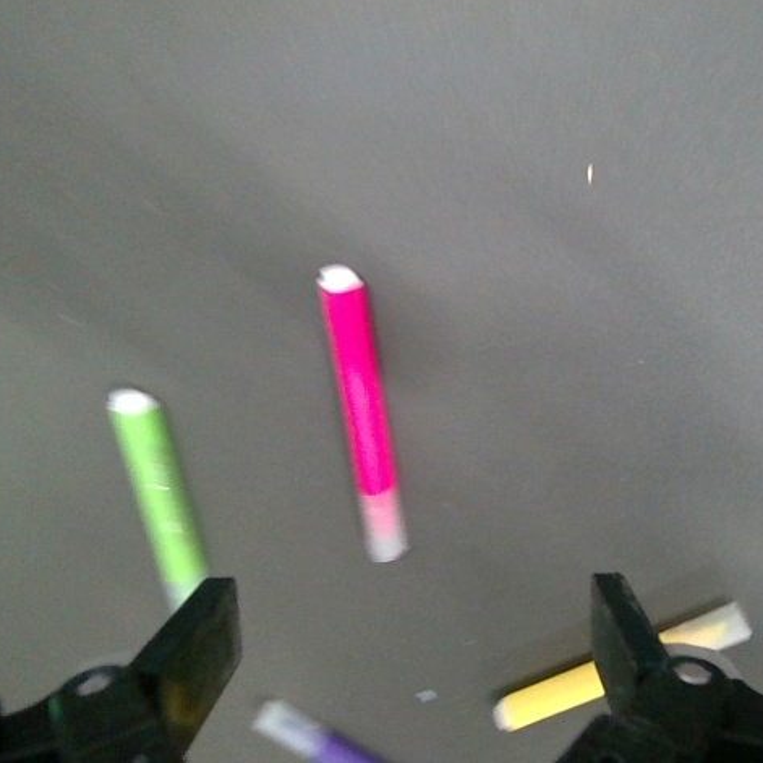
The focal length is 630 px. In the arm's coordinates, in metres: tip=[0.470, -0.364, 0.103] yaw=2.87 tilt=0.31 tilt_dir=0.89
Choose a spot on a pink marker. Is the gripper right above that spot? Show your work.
Pink marker: pixel (363, 410)
Going straight down, the gripper lands at: (465, 432)
Gap right in the picture ≈ -0.040 m
Gap up in the picture ≈ 0.014 m
Picture right, in the arm's axes = (cos(yaw), sin(yaw)) = (cos(2.87), sin(2.87)) = (-0.963, 0.268)
Picture up, in the arm's axes = (-sin(yaw), cos(yaw)) = (-0.268, -0.963)
Move = gap right · picture right + gap up · picture up = -0.040 · (-0.963, 0.268) + 0.014 · (-0.268, -0.963) = (0.035, -0.024) m
Target = tip + move = (0.470, -0.364) + (0.035, -0.024) = (0.505, -0.388) m
Distance to move = √(0.035² + (-0.024)²) = 0.042 m
Lined up (within 0.02 m)? 0.042 ≥ 0.02, so no
